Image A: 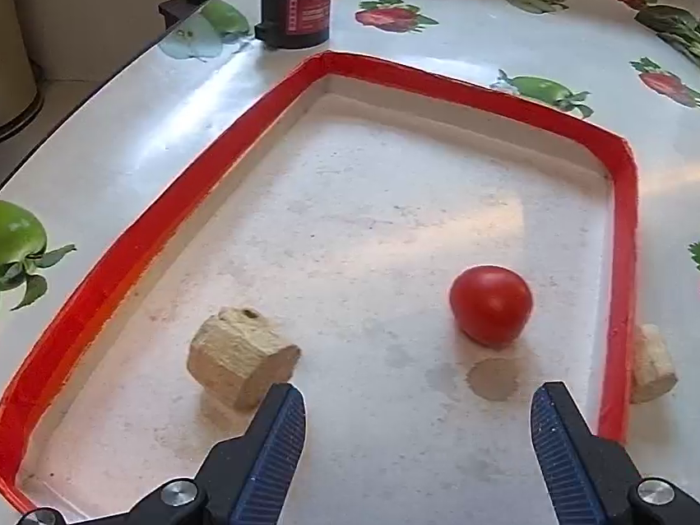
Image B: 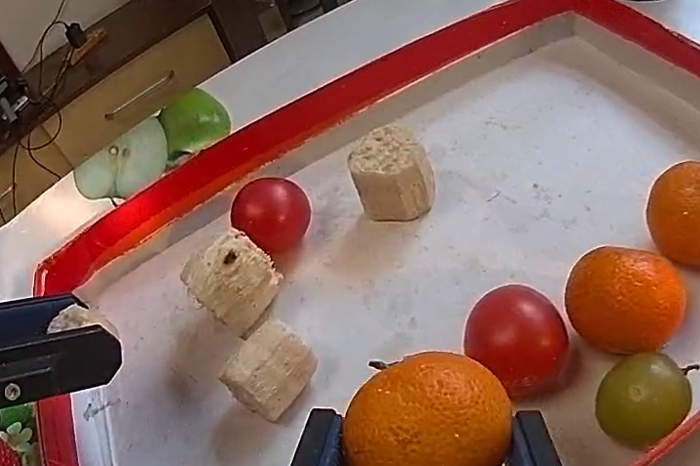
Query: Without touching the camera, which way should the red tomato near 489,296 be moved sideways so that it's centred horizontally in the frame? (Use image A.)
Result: left
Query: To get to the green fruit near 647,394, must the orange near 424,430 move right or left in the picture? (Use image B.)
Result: right
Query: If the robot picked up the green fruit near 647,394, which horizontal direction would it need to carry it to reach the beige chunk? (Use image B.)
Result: left
